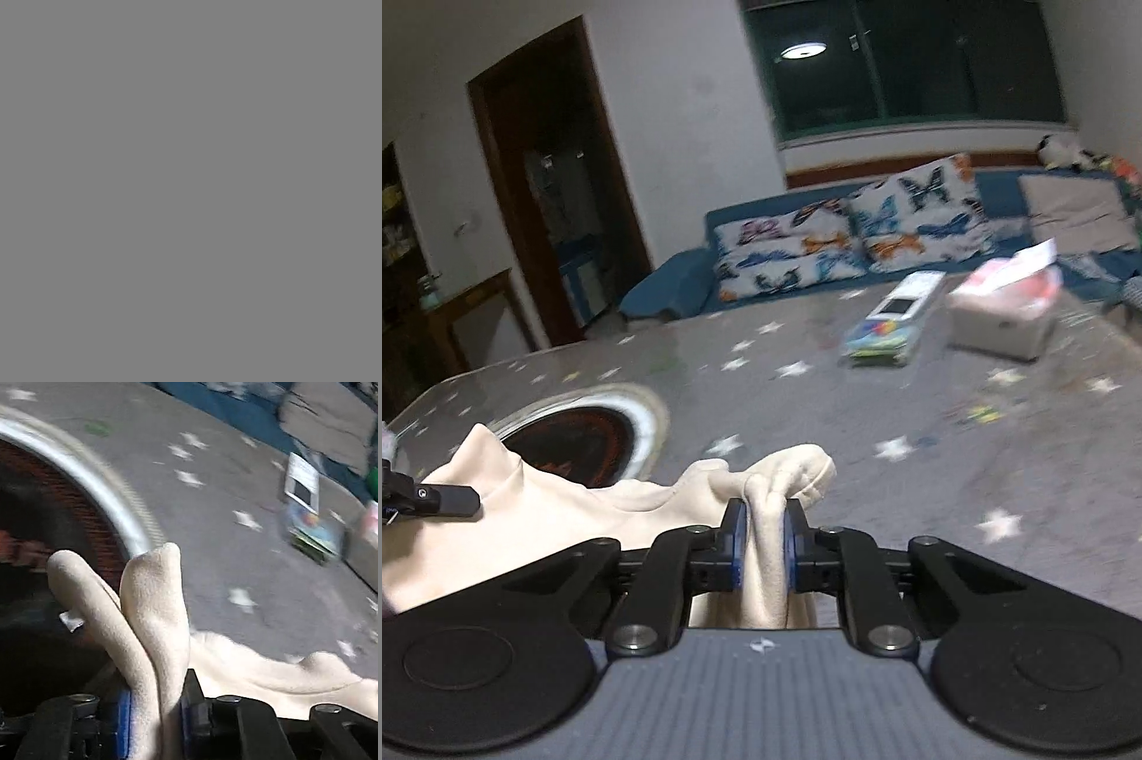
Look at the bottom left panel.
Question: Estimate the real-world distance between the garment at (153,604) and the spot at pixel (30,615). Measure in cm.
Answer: The distance separating the garment at (153,604) and the spot at pixel (30,615) is roughly 10.9 cm.

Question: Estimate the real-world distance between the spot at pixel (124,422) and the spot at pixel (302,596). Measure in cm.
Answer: The distance separating the spot at pixel (124,422) and the spot at pixel (302,596) is roughly 24.5 cm.

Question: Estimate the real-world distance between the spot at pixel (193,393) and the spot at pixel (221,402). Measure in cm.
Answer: The distance separating the spot at pixel (193,393) and the spot at pixel (221,402) is roughly 18.6 cm.

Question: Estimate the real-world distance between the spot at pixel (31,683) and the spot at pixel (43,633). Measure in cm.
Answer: The distance separating the spot at pixel (31,683) and the spot at pixel (43,633) is roughly 3.2 cm.

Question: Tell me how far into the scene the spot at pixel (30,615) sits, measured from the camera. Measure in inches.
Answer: The distance from the camera to the spot at pixel (30,615) is 9.3 in.

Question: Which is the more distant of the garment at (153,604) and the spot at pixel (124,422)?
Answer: Of the garment at (153,604) and the spot at pixel (124,422), the one with the larger depth is the spot at pixel (124,422).

